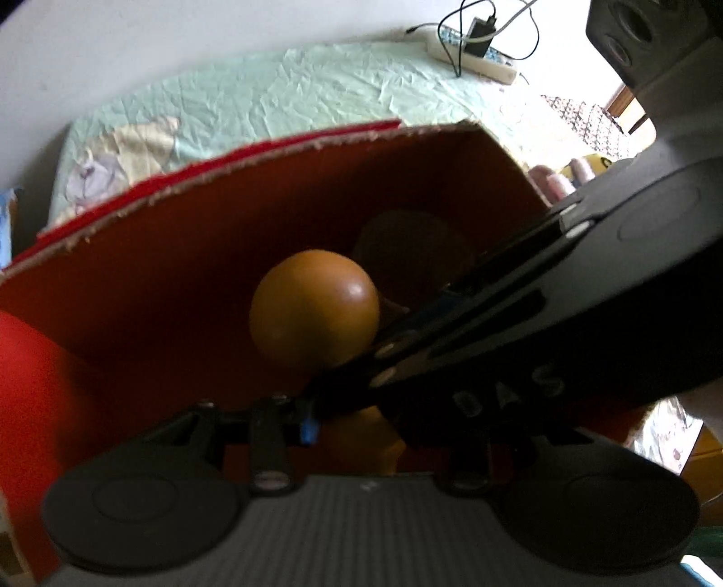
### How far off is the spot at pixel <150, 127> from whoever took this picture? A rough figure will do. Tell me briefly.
The camera depth at the spot at pixel <150, 127> is 0.29m.

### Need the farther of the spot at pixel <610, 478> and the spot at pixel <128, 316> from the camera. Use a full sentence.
Of the spot at pixel <610, 478> and the spot at pixel <128, 316>, the more remote from the camera is the spot at pixel <128, 316>.

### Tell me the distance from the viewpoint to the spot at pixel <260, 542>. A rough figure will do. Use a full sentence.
The range from the camera to the spot at pixel <260, 542> is 0.04m.

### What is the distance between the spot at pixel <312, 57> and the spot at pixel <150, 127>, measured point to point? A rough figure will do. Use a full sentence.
The real-world distance between the spot at pixel <312, 57> and the spot at pixel <150, 127> is approximately 0.29m.

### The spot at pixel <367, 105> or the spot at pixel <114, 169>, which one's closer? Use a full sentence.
Comparing the spot at pixel <114, 169> and the spot at pixel <367, 105>, the smaller distance from the camera belongs to the spot at pixel <114, 169>.

